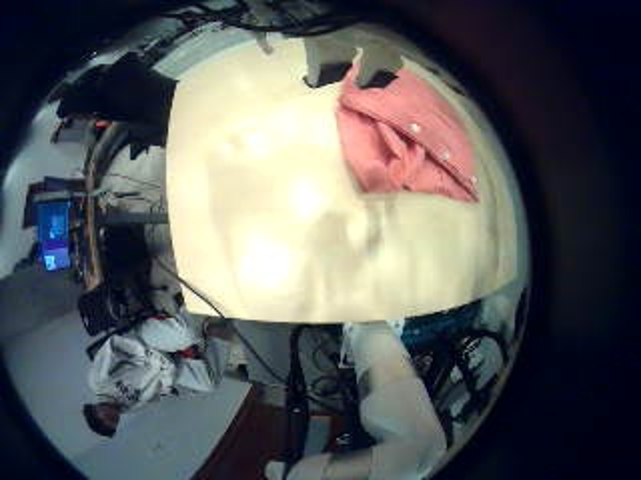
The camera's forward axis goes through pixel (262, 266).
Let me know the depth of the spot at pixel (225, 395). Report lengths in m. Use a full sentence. From where the picture was taken, the spot at pixel (225, 395) is about 1.195 m away.
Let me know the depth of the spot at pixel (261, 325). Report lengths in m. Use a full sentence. From where the picture was taken, the spot at pixel (261, 325) is about 0.498 m away.
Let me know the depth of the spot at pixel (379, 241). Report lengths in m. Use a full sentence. From where the picture was taken, the spot at pixel (379, 241) is about 0.189 m away.
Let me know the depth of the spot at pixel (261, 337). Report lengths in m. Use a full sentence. From where the picture was taken, the spot at pixel (261, 337) is about 0.511 m away.
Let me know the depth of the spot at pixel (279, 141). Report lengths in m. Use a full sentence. From where the picture was taken, the spot at pixel (279, 141) is about 0.205 m away.
